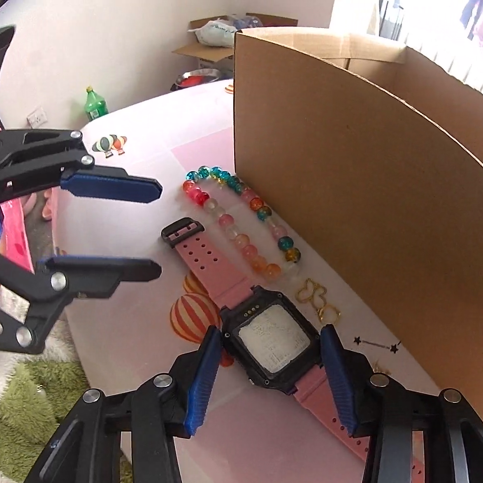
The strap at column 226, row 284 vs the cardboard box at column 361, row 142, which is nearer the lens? the cardboard box
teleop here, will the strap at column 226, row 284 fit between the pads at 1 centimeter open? no
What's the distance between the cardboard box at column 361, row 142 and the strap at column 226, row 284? about 104 millimeters
